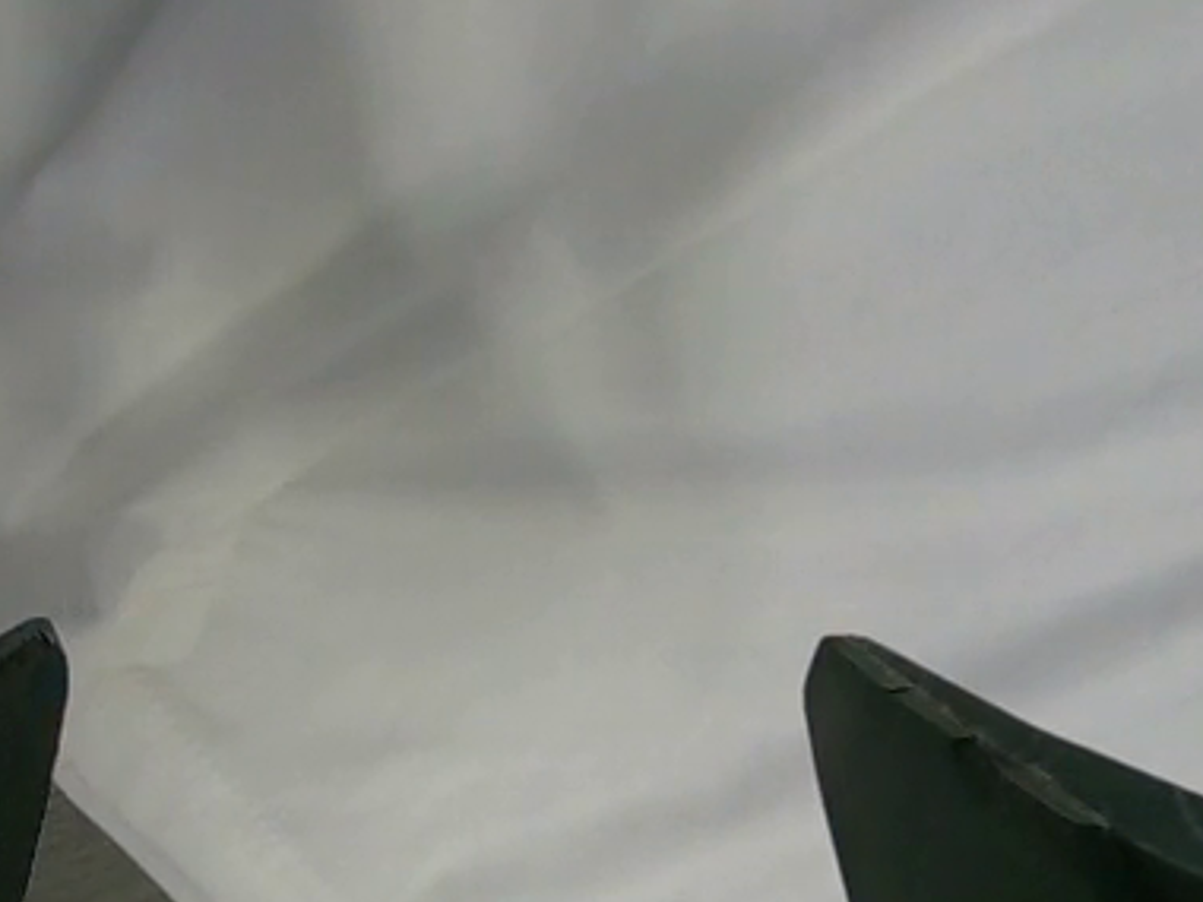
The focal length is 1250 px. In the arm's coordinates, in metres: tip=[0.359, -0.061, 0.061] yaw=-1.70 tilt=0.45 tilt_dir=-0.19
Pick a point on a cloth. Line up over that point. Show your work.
Cloth: pixel (685, 207)
Where the gripper would land: (441, 489)
Error right in the image ≈ 0.035 m
Error up in the image ≈ 0.043 m
Image right, in the arm's axes = (cos(yaw), sin(yaw)) = (cos(-1.70), sin(-1.70)) = (-0.129, -0.992)
Image up, in the arm's axes = (-sin(yaw), cos(yaw)) = (0.992, -0.129)
Move = error right · image right + error up · image up = 0.035 · (-0.129, -0.992) + 0.043 · (0.992, -0.129) = (0.038, -0.040) m
Goal = tip + move = (0.359, -0.061) + (0.038, -0.040) = (0.397, -0.101) m
Distance to move = √(0.038² + (-0.040)²) = 0.055 m
Lined up already (within 0.02 m)? 0.055 ≥ 0.02, so no
